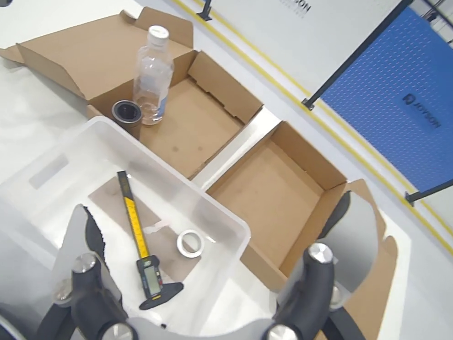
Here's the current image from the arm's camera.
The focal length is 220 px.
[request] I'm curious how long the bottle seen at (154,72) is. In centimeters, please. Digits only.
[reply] 17.9
